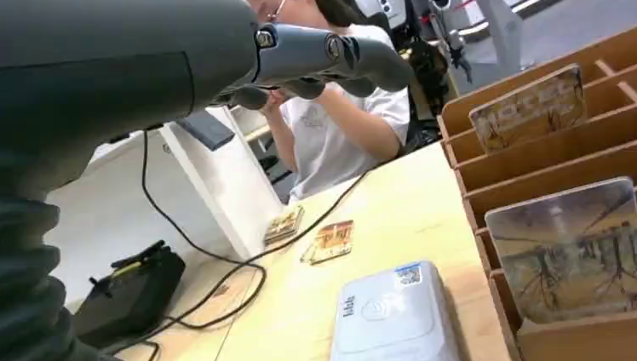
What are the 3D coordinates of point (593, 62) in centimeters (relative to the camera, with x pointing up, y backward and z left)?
(7.5, -23.4, -17.5)

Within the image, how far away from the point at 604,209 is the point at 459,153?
106mm

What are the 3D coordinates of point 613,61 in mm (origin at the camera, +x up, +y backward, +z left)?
(75, -231, -185)

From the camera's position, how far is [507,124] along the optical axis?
0.21 metres

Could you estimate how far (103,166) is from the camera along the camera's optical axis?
1.707ft

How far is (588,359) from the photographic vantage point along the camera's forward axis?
15.2 cm

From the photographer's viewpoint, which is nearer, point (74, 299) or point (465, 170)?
point (465, 170)

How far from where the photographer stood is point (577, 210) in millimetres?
149

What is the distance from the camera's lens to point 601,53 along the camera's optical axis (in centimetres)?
23.2

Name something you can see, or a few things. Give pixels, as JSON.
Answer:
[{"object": "white card sensor", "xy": [395, 332]}]

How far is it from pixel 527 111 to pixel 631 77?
6.9 centimetres

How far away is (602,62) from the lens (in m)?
0.23

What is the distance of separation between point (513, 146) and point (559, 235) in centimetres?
7.7

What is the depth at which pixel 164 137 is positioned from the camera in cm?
44.8

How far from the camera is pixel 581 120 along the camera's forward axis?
7.97 inches

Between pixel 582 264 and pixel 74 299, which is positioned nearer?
pixel 582 264

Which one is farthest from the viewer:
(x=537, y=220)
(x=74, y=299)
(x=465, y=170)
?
(x=74, y=299)
